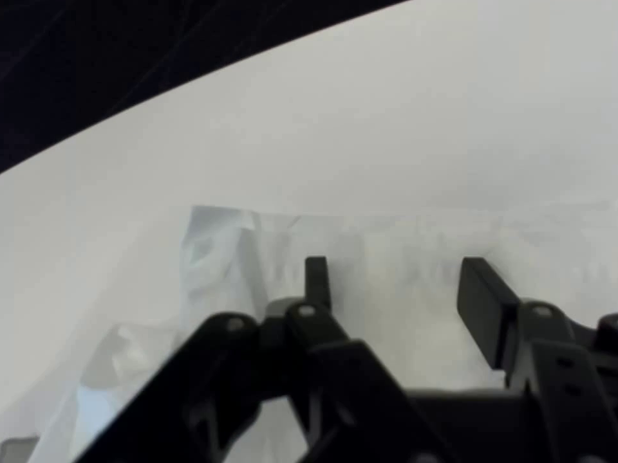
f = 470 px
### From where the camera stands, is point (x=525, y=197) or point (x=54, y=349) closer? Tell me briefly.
From the camera's viewpoint, the closer of point (x=525, y=197) and point (x=54, y=349) is point (x=525, y=197).

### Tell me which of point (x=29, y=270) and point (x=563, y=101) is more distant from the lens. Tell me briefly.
In this photo, of point (x=29, y=270) and point (x=563, y=101), the more distant one is point (x=29, y=270).

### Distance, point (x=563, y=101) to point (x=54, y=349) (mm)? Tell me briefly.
A straight line from point (x=563, y=101) to point (x=54, y=349) would be 234 mm long.

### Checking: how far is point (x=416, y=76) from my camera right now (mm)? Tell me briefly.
Along the camera's viewing axis, point (x=416, y=76) is 181 mm out.

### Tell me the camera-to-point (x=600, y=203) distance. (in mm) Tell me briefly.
From the viewpoint of this photo, point (x=600, y=203) is 169 mm away.

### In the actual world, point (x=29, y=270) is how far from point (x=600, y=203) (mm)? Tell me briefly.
The actual distance between point (x=29, y=270) and point (x=600, y=203) is close to 237 mm.

